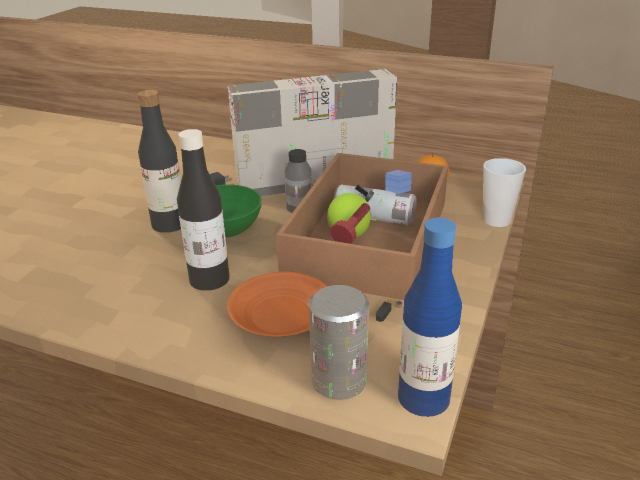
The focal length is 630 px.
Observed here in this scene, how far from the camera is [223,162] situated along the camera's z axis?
129.7cm

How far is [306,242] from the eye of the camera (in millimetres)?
893

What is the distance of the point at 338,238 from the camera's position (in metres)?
0.939

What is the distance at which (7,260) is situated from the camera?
996mm

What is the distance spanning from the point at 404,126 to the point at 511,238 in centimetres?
35.3

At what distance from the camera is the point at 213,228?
0.871 m

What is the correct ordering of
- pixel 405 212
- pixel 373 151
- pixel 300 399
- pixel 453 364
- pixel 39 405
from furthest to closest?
pixel 39 405
pixel 373 151
pixel 405 212
pixel 300 399
pixel 453 364

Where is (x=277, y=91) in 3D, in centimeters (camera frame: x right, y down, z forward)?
(-7.2, -25.3, 107.3)

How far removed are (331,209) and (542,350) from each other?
119.4cm

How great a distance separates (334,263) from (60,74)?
1183 millimetres

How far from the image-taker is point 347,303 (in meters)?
0.687

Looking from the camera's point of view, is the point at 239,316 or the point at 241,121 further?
the point at 241,121

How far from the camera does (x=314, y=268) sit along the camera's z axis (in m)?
0.912

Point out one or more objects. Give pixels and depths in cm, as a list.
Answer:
- can [339, 341]: 68.0 cm

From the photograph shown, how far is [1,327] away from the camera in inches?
33.87

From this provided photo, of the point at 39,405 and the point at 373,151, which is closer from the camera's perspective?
the point at 373,151

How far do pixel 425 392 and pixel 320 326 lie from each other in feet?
0.447

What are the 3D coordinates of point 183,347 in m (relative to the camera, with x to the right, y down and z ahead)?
(-0.176, 0.139, 0.813)
